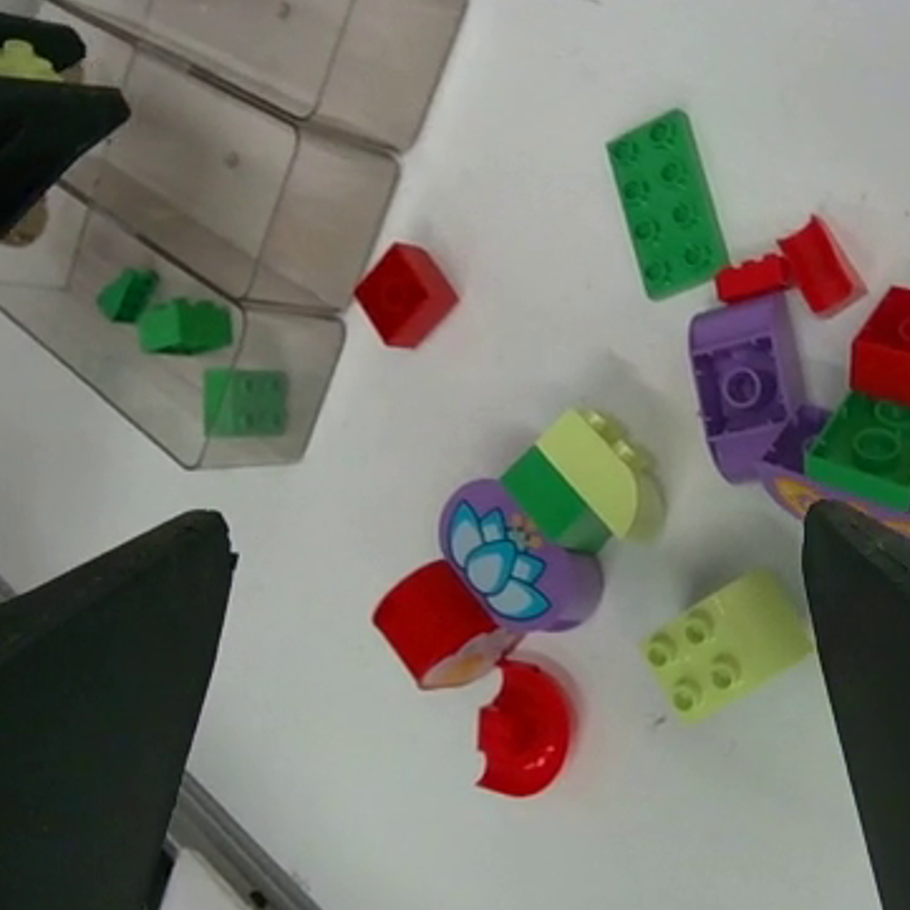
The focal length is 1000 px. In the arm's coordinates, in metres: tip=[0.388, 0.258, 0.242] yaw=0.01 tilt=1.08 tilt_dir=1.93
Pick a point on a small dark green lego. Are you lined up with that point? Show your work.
Small dark green lego: at (878, 447)
Going straight down, the gripper lands at: (885, 507)
Gap right in the image ≈ 0.010 m
Gap up in the image ≈ 0.017 m
Image right, in the arm's axes = (cos(yaw), sin(yaw)) = (cos(0.01), sin(0.01)) = (1.000, 0.010)
Image up, in the arm's axes = (-sin(yaw), cos(yaw)) = (-0.010, 1.000)
Move = gap right × image right + gap up × image up = 0.010 × (1.000, 0.010) + 0.017 × (-0.010, 1.000) = (0.010, 0.017) m
Target = tip + move = (0.388, 0.258) + (0.010, 0.017) = (0.398, 0.275) m
Length of the move = √(0.010² + 0.017²) = 0.01972 m
Lined up (within 0.02 m)? 0.01972 < 0.02, so yes
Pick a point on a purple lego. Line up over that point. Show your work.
Purple lego: at (742, 346)
Going straight down, the gripper lands at: (885, 507)
Gap right in the image ≈ -0.038 m
Gap up in the image ≈ 0.054 m
Image right, in the arm's axes = (cos(yaw), sin(yaw)) = (cos(0.01), sin(0.01)) = (1.000, 0.010)
Image up, in the arm's axes = (-sin(yaw), cos(yaw)) = (-0.010, 1.000)
Move = gap right × image right + gap up × image up = -0.038 × (1.000, 0.010) + 0.054 × (-0.010, 1.000) = (-0.039, 0.054) m
Target = tip + move = (0.388, 0.258) + (-0.039, 0.054) = (0.349, 0.312) m
Length of the move = √((-0.039)² + 0.054²) = 0.067 m
Lined up before moving (within 0.02 m)? 0.067 ≥ 0.02, so no
